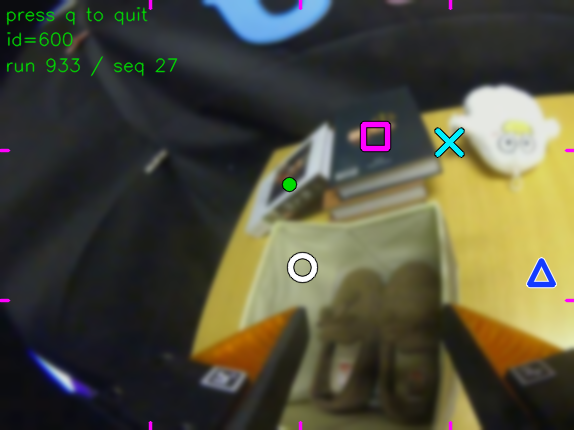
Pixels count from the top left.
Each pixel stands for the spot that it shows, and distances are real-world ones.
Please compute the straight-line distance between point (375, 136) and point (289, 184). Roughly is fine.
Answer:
0.20 metres
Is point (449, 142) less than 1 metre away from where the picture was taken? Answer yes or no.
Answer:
yes
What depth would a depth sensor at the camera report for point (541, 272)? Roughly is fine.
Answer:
0.23 metres
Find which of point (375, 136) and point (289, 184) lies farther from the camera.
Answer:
point (289, 184)
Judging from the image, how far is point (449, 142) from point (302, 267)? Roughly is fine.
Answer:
0.41 metres
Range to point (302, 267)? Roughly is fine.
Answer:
0.35 metres
